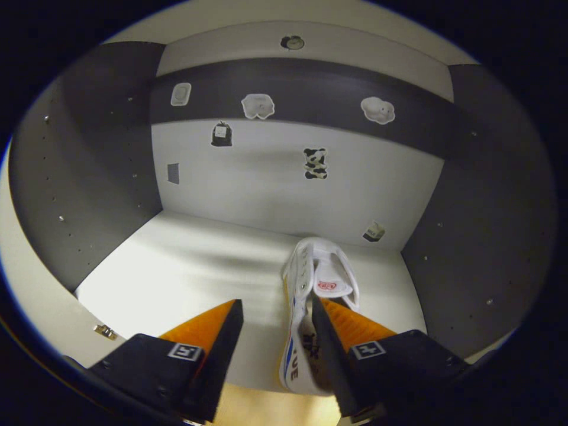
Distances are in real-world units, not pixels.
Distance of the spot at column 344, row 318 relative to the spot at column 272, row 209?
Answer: ~0.231 metres
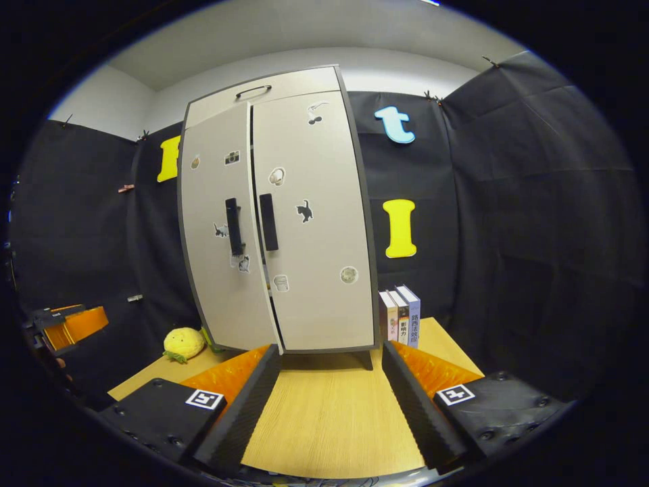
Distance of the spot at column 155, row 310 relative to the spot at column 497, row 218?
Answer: ~1.952 metres
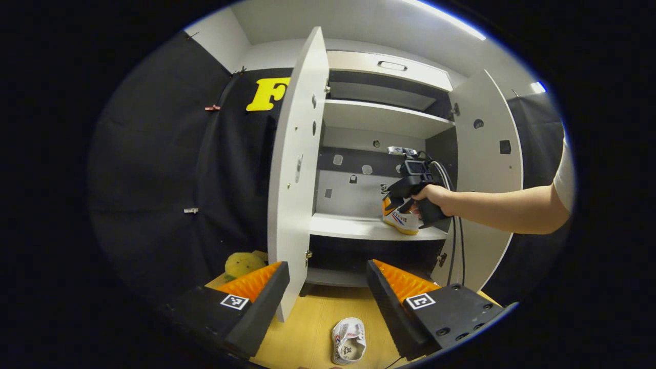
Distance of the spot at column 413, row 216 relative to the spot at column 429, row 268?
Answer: ~0.277 metres
